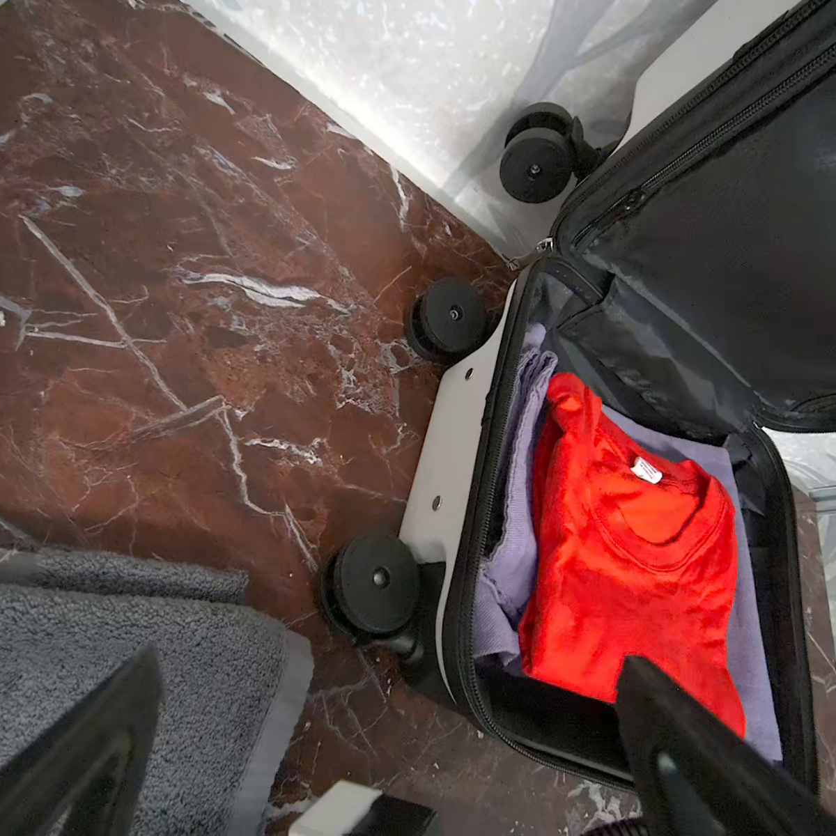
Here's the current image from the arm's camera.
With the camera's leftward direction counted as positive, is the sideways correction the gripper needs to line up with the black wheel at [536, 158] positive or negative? Negative
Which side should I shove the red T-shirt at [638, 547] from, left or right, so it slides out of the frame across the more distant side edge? Right
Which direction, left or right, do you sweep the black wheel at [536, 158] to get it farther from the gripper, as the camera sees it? Right
